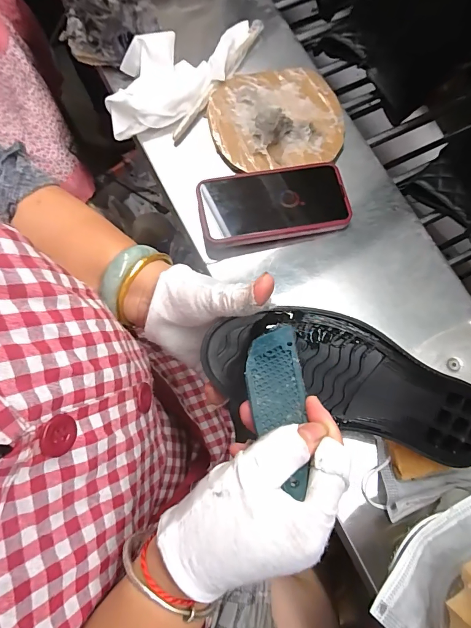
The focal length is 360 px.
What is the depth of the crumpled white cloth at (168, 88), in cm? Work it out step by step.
Endpoints: (104, 99), (239, 63)
Real size ~ 16.4 cm
Size in pixels = sqrt((239 - 104)**2 + (99 - 63)**2) = 140 px
Distance from the camera = focal length * real size / size in pixels = 360 * 16.4 / 140 = 42.2 cm
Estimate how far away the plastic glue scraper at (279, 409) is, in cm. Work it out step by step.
Endpoints: (269, 330), (298, 501)
Real size ~ 10.6 cm
Size in pixels = sqrt((298 - 269)**2 + (501 - 330)**2) = 173 px
Distance from the camera = focal length * real size / size in pixels = 360 * 10.6 / 173 = 22.1 cm
